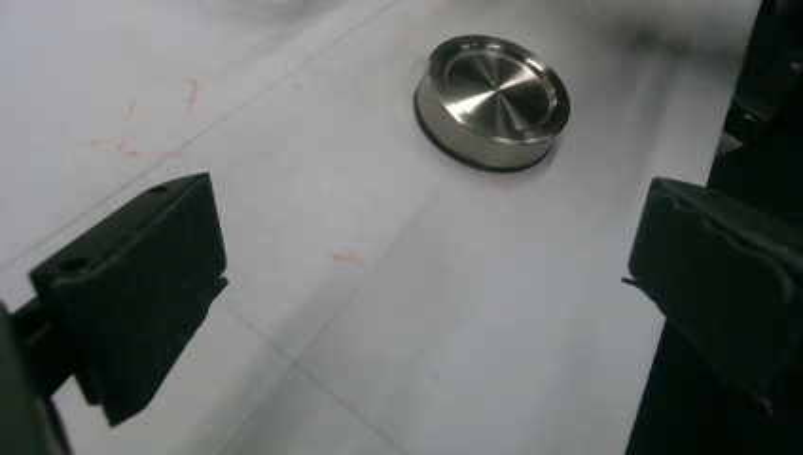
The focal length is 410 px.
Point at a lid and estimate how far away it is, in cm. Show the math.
Position in the image: (493, 99)
Opposite edges: (424, 73), (557, 134)
Size in the image = √((557 − 424)² + (134 − 73)²) = 146 px
Real size ≈ 6.7 cm
Distance from the camera = focal length × real size ÷ size in the image = 410 × 6.7 ÷ 146 = 18.8 cm
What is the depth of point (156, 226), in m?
0.063
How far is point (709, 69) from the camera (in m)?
0.280
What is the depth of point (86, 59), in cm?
17.8
